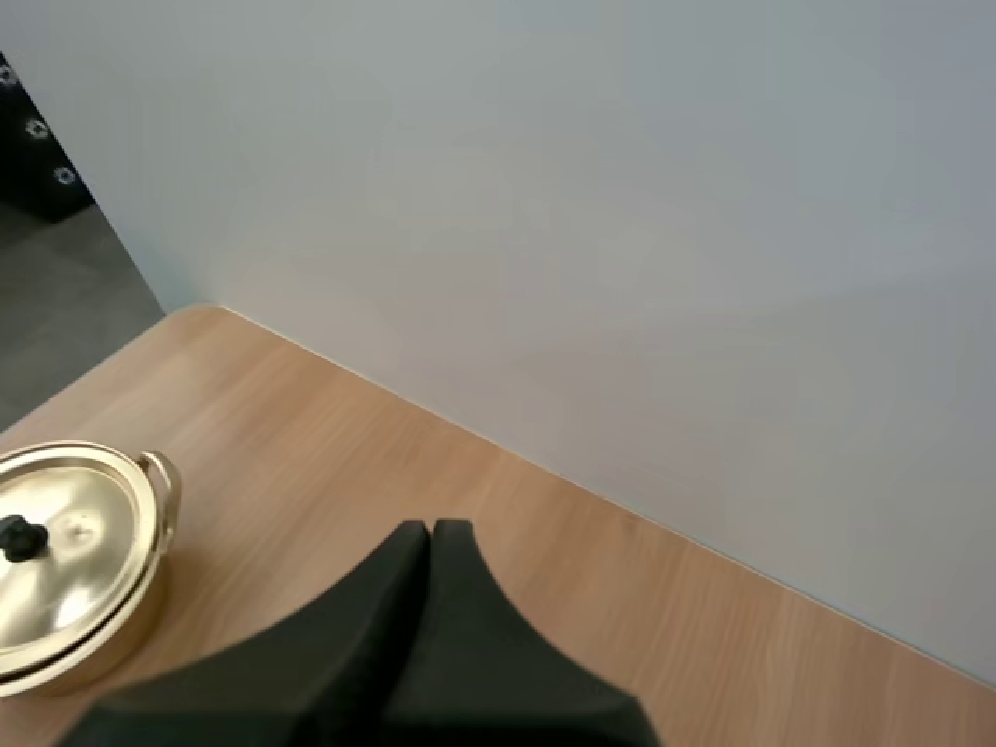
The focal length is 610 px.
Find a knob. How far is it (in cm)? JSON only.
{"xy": [19, 537], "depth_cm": 40.5}
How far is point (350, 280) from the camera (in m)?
0.523
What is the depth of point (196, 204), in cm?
57.2
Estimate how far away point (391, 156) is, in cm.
39.6
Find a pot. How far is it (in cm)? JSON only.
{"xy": [117, 615], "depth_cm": 39.9}
